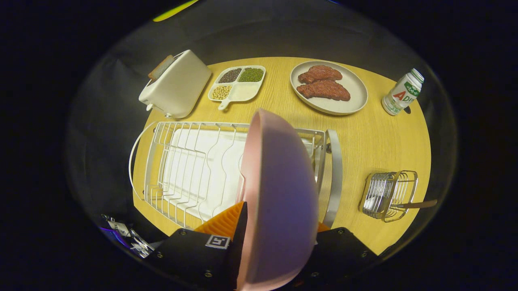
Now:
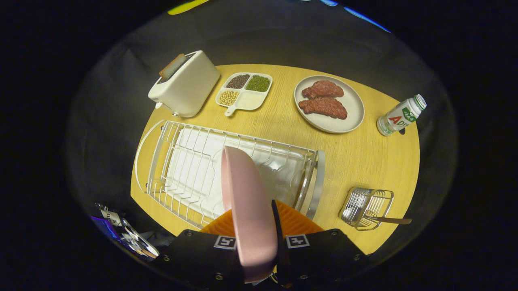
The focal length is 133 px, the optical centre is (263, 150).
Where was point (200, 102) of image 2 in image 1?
[193, 101]
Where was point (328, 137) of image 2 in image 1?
[334, 120]
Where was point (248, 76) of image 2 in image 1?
[240, 69]
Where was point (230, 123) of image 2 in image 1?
[226, 117]
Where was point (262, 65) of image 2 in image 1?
[253, 59]
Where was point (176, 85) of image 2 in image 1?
[165, 84]
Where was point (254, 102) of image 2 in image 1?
[249, 93]
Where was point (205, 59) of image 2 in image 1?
[193, 57]
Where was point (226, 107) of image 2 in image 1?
[219, 101]
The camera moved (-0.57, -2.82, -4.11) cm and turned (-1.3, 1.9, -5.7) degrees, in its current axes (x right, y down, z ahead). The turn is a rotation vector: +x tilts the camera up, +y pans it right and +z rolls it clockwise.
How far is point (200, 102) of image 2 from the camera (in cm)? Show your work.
In image 1: (193, 101)
Lens distortion: too large to triangulate
Depth by eye ≈ 36.7 cm
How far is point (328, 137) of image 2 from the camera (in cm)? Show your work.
In image 1: (334, 120)
Lens distortion: too large to triangulate
Depth by eye ≈ 30.2 cm
